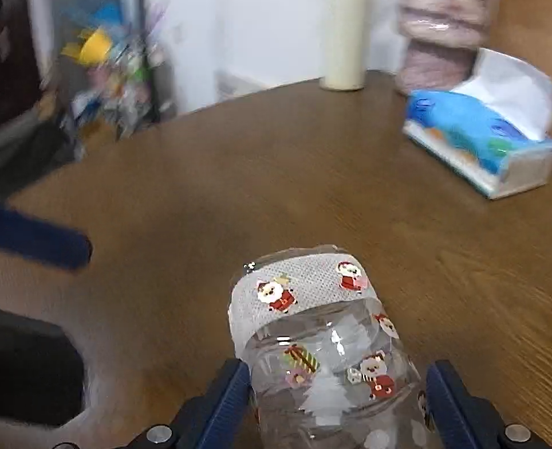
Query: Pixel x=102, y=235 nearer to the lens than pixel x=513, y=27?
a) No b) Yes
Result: b
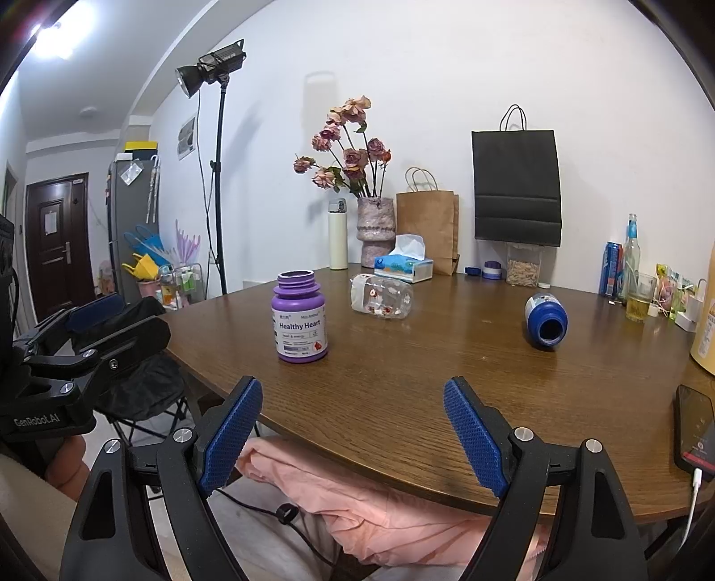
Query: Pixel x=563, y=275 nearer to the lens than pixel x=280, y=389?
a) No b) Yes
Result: a
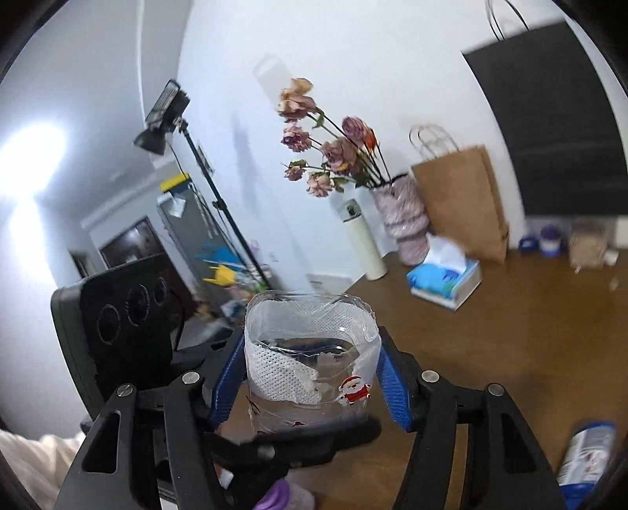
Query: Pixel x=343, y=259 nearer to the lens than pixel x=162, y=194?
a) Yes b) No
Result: a
